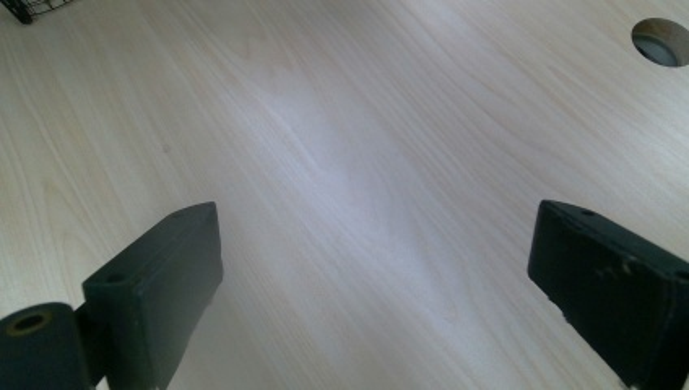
Along the camera's viewing axis, the spot at (460, 190) is 9.1 in out.
Between the spot at (455, 179) and the spot at (634, 202), the distance is 4.6 in.
The spot at (359, 338) lies at roughly 8.0 in from the camera.
Of the two, the spot at (634, 202) and the spot at (286, 371), the farther is the spot at (634, 202).
The 3D distance between the spot at (286, 371) and the spot at (359, 338) comes to 1.8 in.
From the spot at (163, 192) to the spot at (420, 44) it is 8.6 in.
The spot at (455, 179) sits 9.2 in from the camera.
